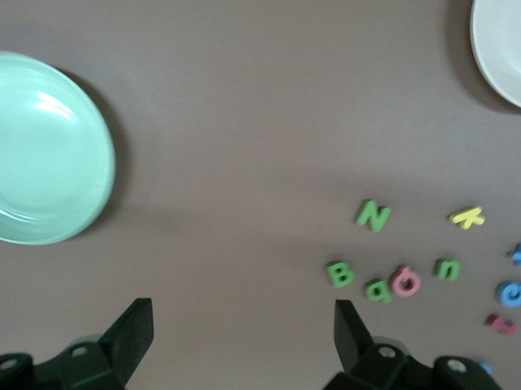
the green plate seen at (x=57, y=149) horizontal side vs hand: left
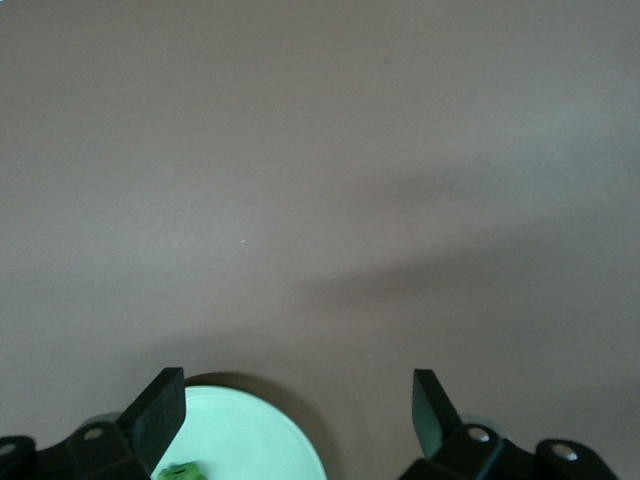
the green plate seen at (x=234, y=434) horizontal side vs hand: left
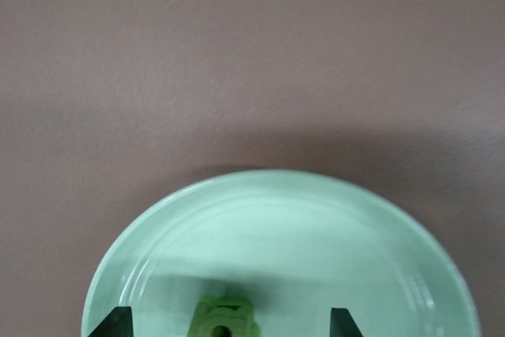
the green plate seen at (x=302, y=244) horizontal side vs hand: right
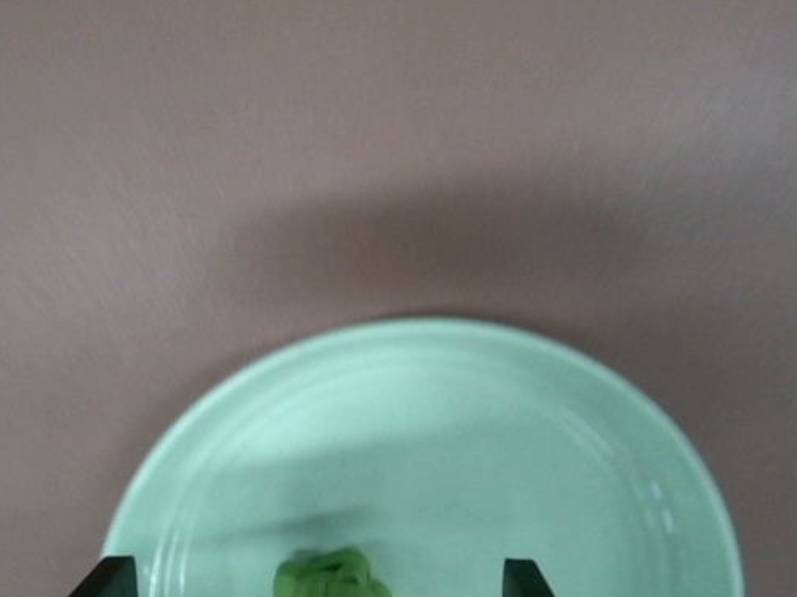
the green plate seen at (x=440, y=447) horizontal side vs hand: right
